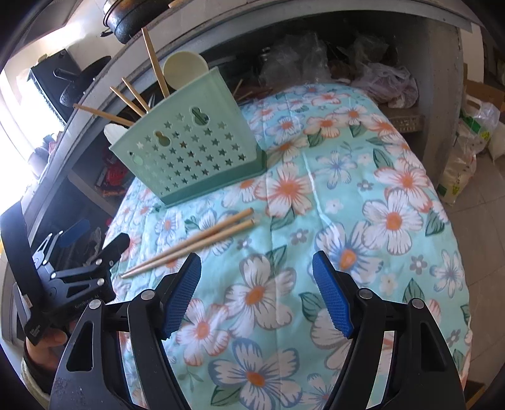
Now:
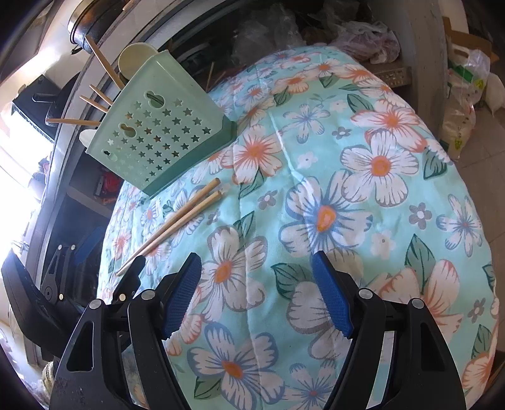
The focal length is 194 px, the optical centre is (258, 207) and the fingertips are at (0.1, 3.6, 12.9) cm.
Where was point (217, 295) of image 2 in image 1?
[249, 315]
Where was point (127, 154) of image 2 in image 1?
[155, 161]
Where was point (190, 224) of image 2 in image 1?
[218, 245]
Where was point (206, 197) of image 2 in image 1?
[238, 223]
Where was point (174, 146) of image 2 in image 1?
[206, 164]
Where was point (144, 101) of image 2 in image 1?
[187, 115]
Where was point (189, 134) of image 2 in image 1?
[224, 157]
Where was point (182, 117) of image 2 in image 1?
[222, 139]
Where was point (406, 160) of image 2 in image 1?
[414, 219]
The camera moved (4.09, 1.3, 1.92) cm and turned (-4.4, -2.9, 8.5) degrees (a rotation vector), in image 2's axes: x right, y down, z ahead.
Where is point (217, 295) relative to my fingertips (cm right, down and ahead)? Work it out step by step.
In image 1: (249, 315)
Lens distortion: too large to triangulate
Depth: about 13.0 cm
Right of the camera: about -3.0 cm
Down from the camera: about 6.5 cm
From the fingertips = (right, down, depth) - fingertips = (-3.0, 6.5, 13.0) - (0.1, 3.6, 12.9) = (-3.1, 2.9, 0.1) cm
Would the fingertips close on that exact spot? no
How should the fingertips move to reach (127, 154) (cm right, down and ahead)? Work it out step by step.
In image 1: (155, 161)
Lens distortion: too large to triangulate
Depth: about 21.1 cm
Right of the camera: about -17.6 cm
Down from the camera: about -7.2 cm
From the fingertips = (right, down, depth) - fingertips = (-17.6, -7.2, 21.1) - (0.1, 3.6, 12.9) = (-17.7, -10.8, 8.2) cm
Would the fingertips close on that exact spot? no
